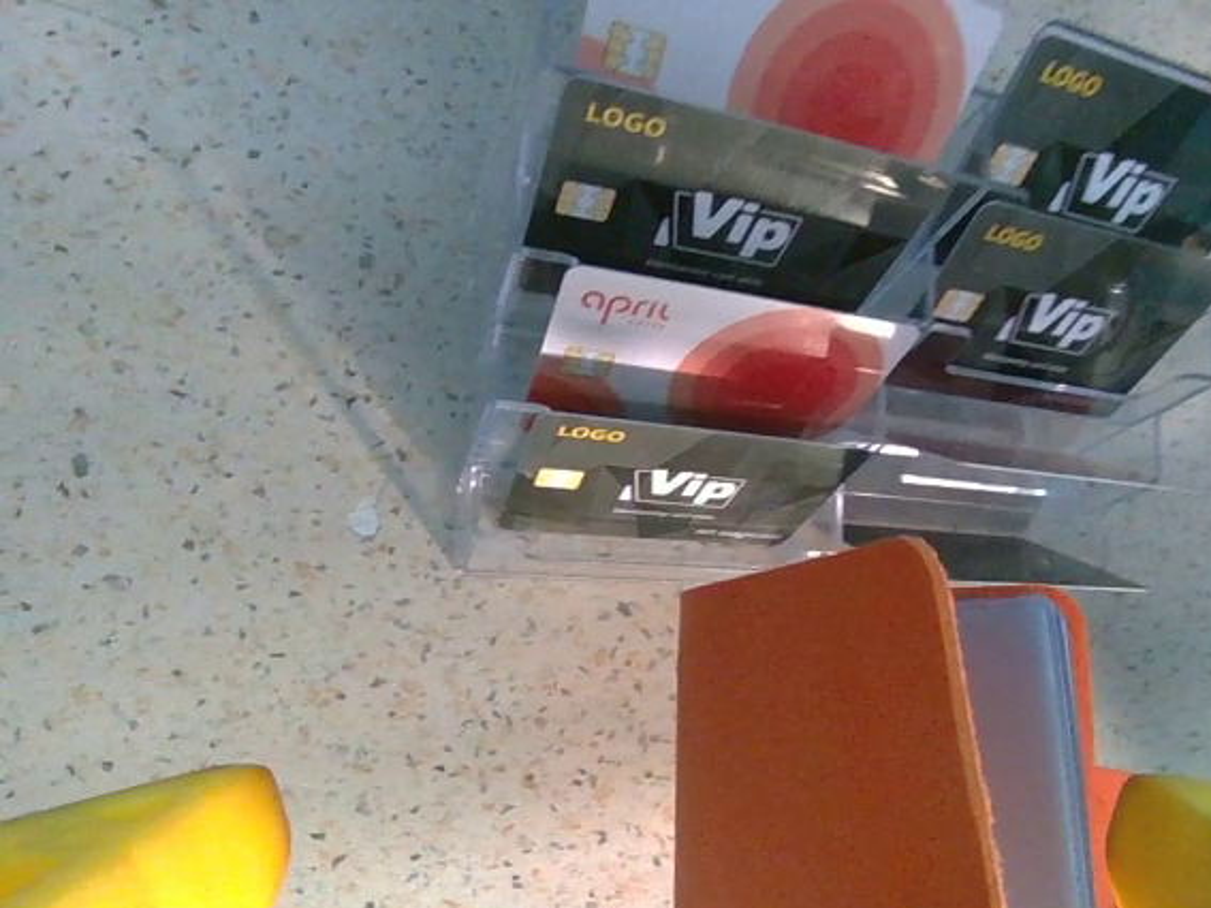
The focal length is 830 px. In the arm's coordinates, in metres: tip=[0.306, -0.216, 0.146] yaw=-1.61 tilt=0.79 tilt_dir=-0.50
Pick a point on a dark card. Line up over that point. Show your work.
Dark card: pixel (1122, 139)
Spot straight below the gripper: (485, 745)
Error right in the picture ≈ 0.123 m
Error up in the picture ≈ 0.142 m
Picture right, in the arm's axes = (cos(yaw), sin(yaw)) = (cos(-1.61), sin(-1.61)) = (-0.039, -0.999)
Picture up, in the arm's axes = (-sin(yaw), cos(yaw)) = (0.999, -0.039)
Move = error right × picture right + error up × picture up = 0.123 × (-0.039, -0.999) + 0.142 × (0.999, -0.039) = (0.137, -0.128) m
New position = tip + move = (0.306, -0.216) + (0.137, -0.128) = (0.443, -0.344) m
Length of the move = √(0.137² + (-0.128)²) = 0.187 m
Already lined up (within 0.02 m)? 0.187 ≥ 0.02, so no
